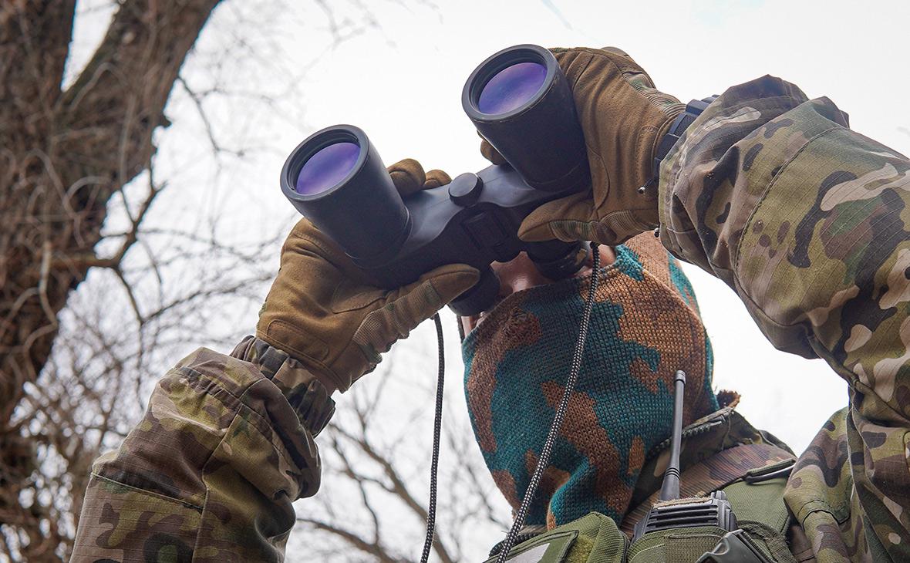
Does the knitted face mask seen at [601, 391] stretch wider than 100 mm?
yes
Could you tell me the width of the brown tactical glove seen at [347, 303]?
111 mm
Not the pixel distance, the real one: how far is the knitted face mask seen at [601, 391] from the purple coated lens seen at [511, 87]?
227 mm
